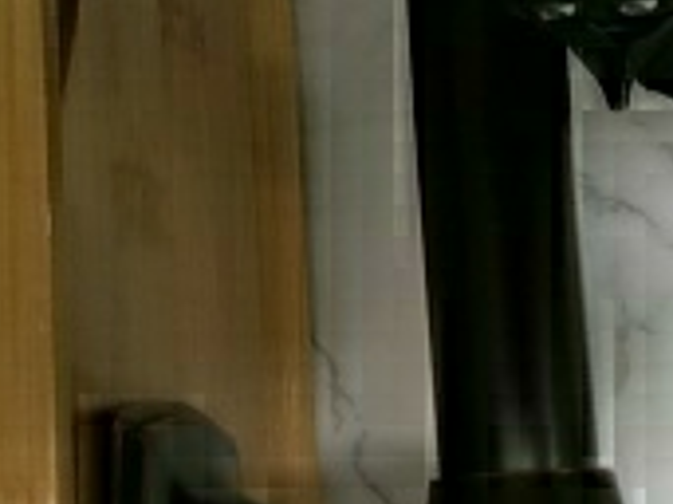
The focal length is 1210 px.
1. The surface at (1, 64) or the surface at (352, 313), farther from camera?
the surface at (352, 313)
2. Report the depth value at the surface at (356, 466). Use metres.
approximately 0.239 m
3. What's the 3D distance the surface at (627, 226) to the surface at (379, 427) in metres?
approximately 0.063 m
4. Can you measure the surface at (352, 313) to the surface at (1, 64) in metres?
approximately 0.126 m
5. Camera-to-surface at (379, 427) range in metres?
approximately 0.239 m
